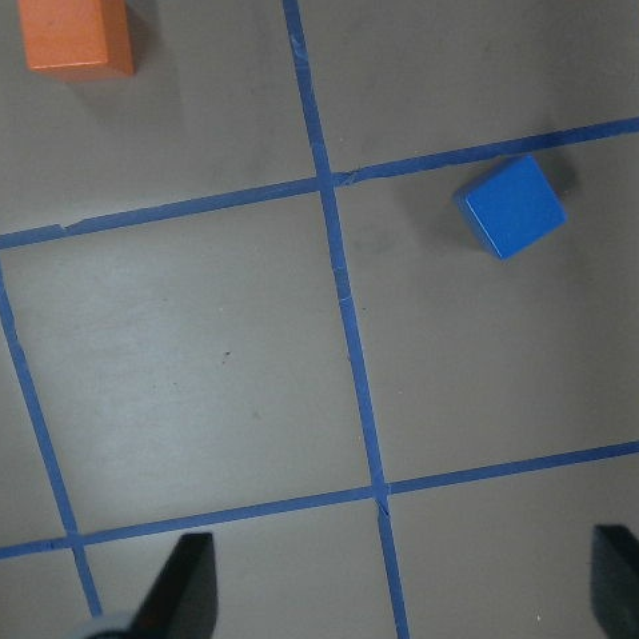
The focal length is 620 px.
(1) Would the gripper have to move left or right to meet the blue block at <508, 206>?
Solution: right
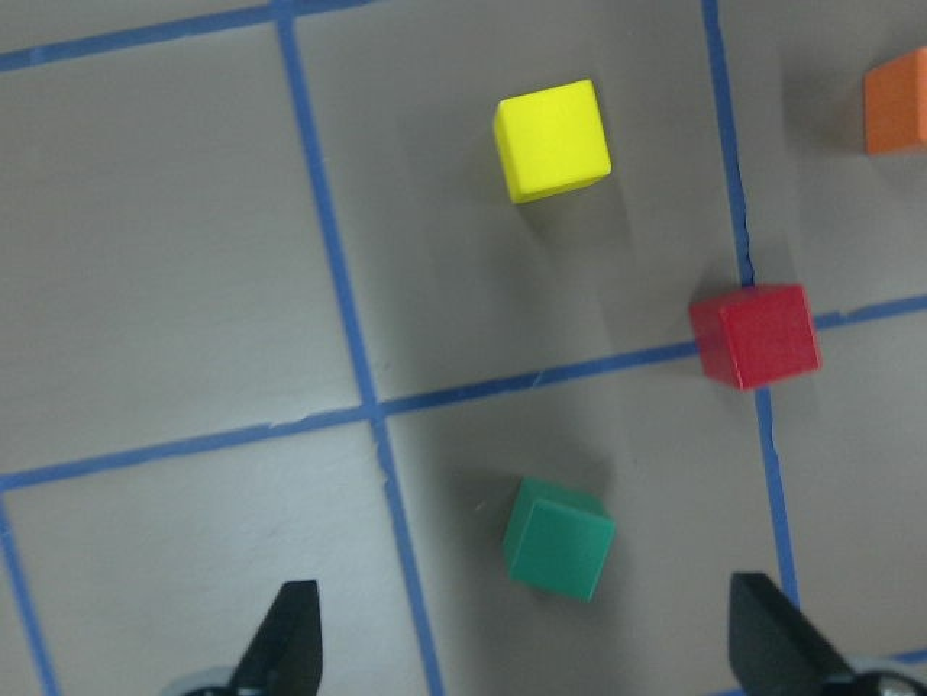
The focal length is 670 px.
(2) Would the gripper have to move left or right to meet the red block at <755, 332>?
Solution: right
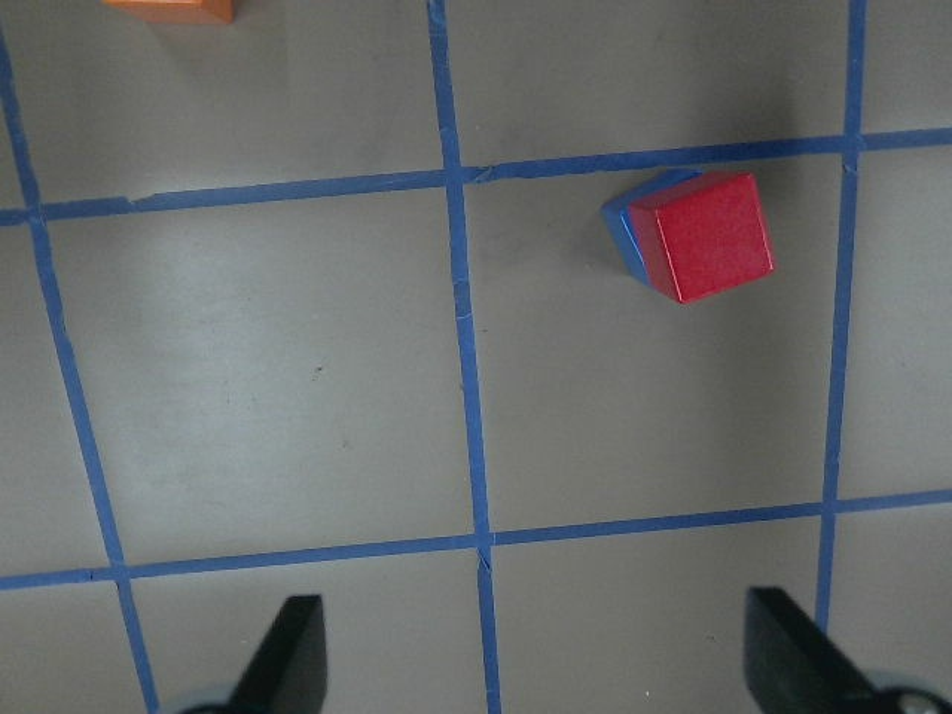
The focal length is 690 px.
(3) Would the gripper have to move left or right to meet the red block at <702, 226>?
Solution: right
